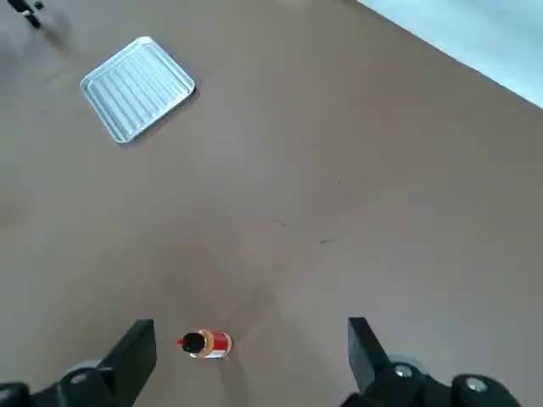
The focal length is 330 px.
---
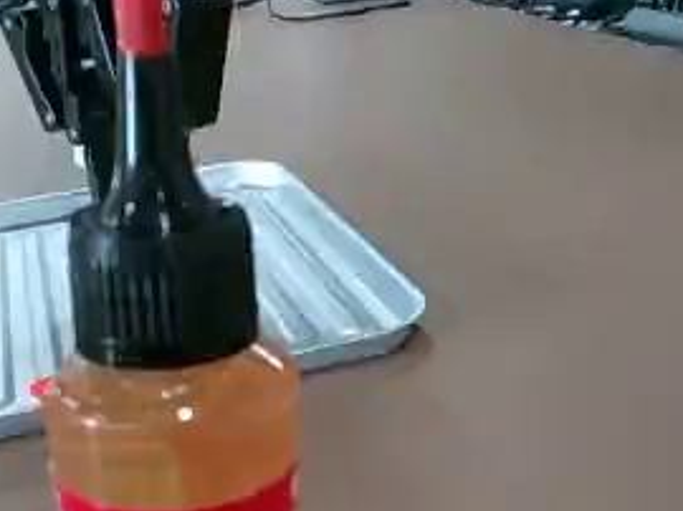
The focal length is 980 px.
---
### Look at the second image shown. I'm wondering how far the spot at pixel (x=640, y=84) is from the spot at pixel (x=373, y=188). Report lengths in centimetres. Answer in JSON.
{"answer_cm": 28.1}

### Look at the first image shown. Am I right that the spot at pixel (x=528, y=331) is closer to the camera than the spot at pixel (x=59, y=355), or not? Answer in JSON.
{"answer": true}

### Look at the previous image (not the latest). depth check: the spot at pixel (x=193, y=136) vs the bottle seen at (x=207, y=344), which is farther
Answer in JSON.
{"answer": "spot at pixel (x=193, y=136)"}

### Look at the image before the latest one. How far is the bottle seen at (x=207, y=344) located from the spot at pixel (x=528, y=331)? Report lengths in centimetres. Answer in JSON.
{"answer_cm": 38.0}

